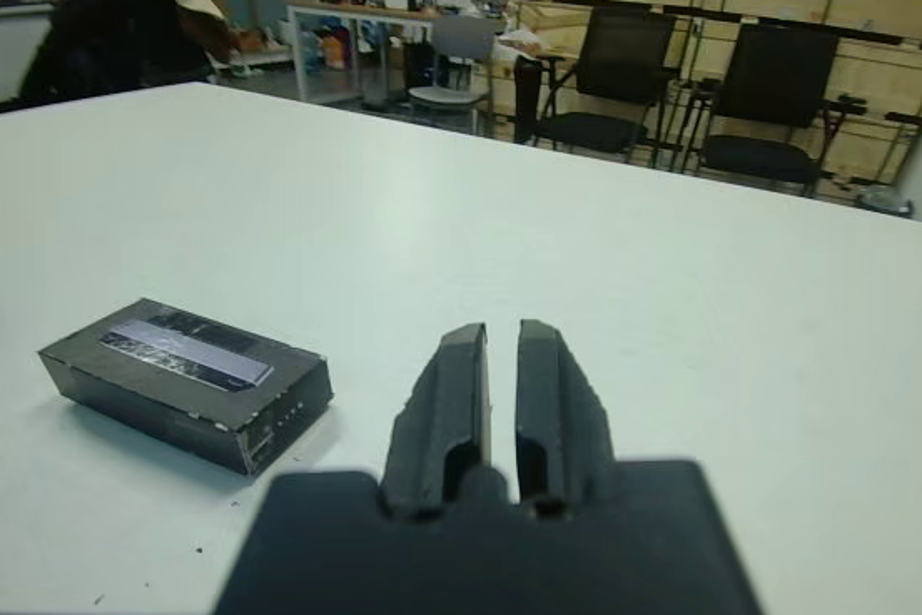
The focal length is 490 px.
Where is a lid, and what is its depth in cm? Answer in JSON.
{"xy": [182, 346], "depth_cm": 23.0}
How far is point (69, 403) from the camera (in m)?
0.228
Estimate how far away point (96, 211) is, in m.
0.403
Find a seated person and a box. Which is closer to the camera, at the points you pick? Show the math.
Seated person: pixel (117, 19), depth ≈ 175.7 cm
Box: pixel (199, 411), depth ≈ 19.8 cm
Comparison: 19.8 < 175.7
Answer: box
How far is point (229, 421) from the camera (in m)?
0.194
